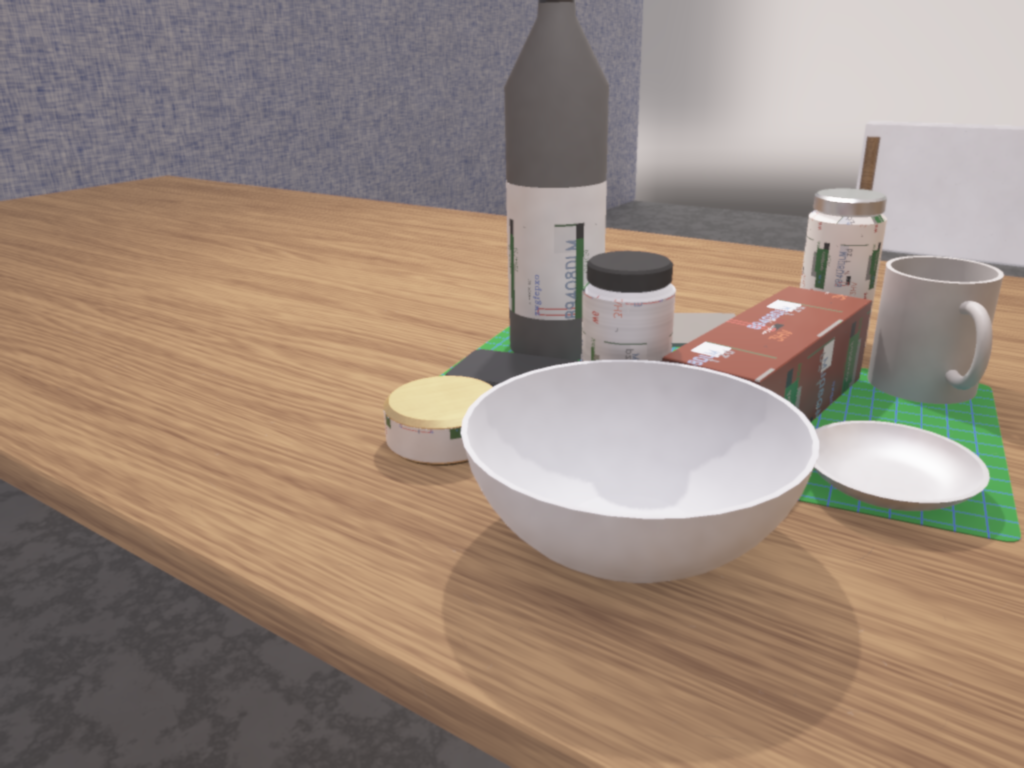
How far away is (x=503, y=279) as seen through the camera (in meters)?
0.981

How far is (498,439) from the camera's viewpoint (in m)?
0.486

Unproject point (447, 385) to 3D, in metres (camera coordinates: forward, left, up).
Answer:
(0.589, 0.048, -0.001)

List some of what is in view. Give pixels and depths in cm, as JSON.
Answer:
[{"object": "mug", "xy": [934, 328], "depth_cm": 60.4}]

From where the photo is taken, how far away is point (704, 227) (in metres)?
4.686

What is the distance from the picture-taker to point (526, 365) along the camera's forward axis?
0.694 m

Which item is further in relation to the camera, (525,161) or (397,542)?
(525,161)

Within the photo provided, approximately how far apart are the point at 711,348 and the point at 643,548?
0.225 m

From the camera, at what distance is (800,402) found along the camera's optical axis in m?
0.567

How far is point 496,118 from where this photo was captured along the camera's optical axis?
408.4 cm

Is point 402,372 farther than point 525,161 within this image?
Yes

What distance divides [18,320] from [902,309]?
87.6cm

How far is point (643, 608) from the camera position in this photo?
409 millimetres

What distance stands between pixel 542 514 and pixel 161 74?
2731 mm

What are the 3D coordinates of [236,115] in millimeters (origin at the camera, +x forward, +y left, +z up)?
(2860, 987, 962)

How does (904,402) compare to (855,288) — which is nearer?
(904,402)

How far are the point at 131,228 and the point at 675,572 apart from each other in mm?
1207

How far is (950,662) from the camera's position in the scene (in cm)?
37.0
